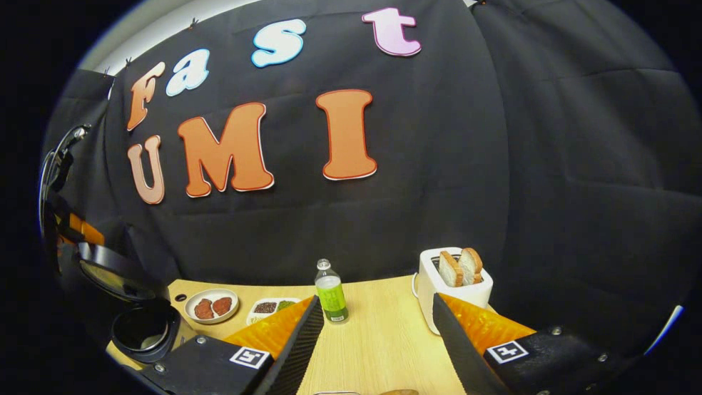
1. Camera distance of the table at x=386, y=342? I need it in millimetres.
Around 394 mm.
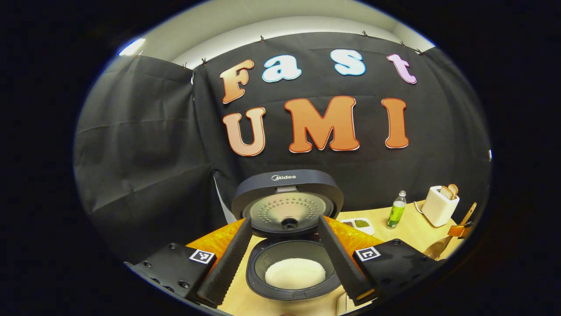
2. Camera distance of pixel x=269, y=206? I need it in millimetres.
Around 262 mm.
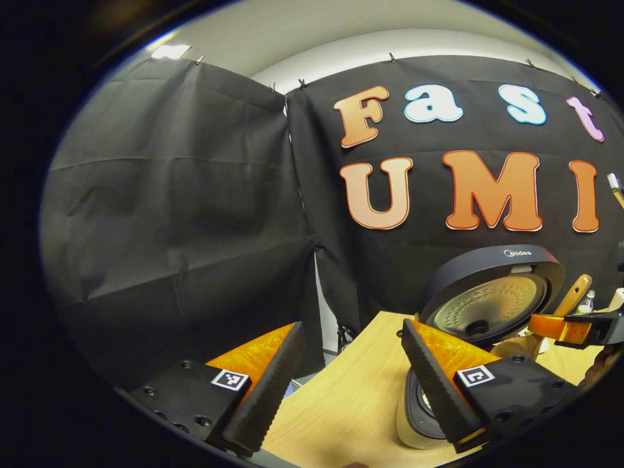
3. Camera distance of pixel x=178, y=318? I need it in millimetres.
Around 455 mm.
